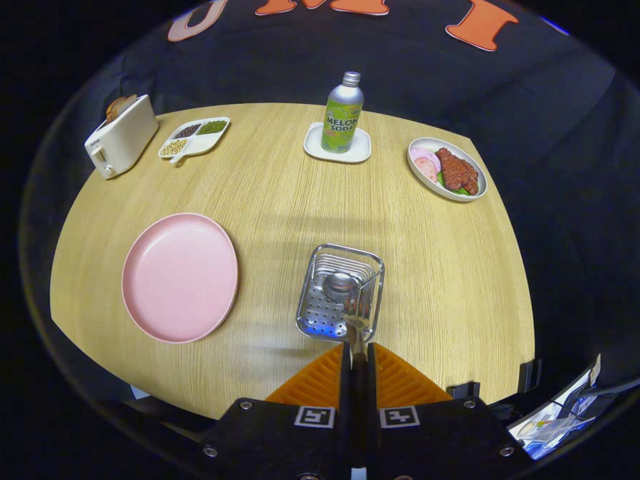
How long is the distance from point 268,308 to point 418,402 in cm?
25.9

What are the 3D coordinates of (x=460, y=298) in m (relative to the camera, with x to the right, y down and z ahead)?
(0.218, 0.105, 0.309)

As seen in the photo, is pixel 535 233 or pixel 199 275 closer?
pixel 199 275

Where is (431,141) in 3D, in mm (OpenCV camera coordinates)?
(247, -271, 457)

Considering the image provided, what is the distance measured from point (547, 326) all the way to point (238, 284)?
66.4 cm

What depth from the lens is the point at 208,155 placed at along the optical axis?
440 millimetres

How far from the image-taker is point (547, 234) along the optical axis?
409 mm

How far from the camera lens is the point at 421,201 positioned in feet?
1.31

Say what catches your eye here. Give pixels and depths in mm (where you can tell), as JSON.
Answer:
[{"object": "green soda bottle", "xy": [342, 115], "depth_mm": 348}, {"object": "pink plate", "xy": [181, 276], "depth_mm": 304}, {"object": "metal fork", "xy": [354, 312]}, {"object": "wire cutlery holder", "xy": [318, 320]}, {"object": "white toaster", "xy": [121, 136]}, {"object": "metal spoon", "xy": [342, 285], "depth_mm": 286}]

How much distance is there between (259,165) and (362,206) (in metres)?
0.22

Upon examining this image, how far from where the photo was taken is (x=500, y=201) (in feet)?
1.38

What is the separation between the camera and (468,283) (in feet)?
1.05

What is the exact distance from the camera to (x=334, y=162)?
0.44 meters

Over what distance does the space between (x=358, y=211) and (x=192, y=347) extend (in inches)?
14.10

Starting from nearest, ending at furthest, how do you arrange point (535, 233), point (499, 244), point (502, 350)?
1. point (502, 350)
2. point (499, 244)
3. point (535, 233)

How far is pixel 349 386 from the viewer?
85 mm

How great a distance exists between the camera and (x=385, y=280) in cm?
32.2

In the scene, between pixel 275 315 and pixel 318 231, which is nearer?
pixel 275 315
